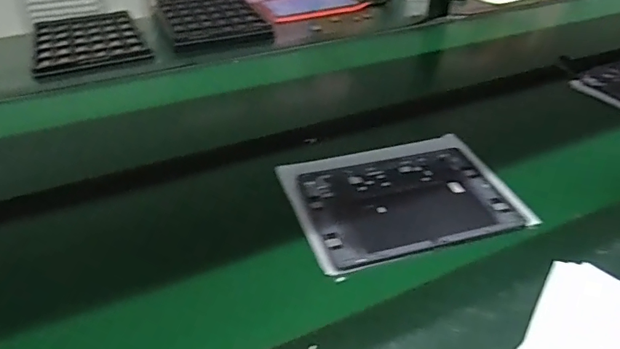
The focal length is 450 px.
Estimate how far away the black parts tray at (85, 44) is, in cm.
101.6
